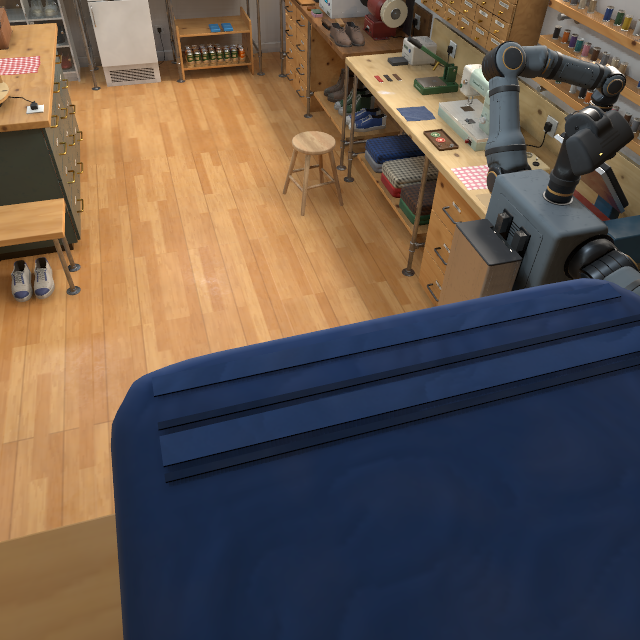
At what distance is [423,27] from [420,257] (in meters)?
1.608

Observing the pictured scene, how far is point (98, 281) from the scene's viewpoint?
3.434 metres

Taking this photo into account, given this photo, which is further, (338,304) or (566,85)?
(338,304)

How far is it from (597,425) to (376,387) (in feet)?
0.346

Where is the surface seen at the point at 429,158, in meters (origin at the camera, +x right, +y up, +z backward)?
(0.547, 0.807, -2.881)

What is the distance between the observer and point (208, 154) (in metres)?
4.574

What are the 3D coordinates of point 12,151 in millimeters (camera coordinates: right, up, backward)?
(-1657, 908, -3106)

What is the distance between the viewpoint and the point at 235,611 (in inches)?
8.23

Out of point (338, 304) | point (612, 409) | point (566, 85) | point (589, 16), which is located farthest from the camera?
point (338, 304)

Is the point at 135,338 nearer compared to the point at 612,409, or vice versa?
the point at 612,409

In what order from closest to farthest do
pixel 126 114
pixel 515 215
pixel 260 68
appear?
1. pixel 515 215
2. pixel 126 114
3. pixel 260 68

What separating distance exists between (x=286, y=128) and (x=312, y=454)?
498.4 cm

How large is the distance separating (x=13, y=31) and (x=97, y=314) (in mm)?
2242

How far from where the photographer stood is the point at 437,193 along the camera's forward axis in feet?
9.976

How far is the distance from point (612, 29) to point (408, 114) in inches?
43.24

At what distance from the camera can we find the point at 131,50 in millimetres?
5266

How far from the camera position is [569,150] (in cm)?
117.5

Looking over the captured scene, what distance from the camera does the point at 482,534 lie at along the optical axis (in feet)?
0.763

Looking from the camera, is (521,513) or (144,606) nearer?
(144,606)

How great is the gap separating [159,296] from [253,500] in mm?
3247

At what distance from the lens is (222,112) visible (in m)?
5.127

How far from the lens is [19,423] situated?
269.2cm

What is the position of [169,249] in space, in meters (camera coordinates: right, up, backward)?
(-0.960, 0.450, -3.676)
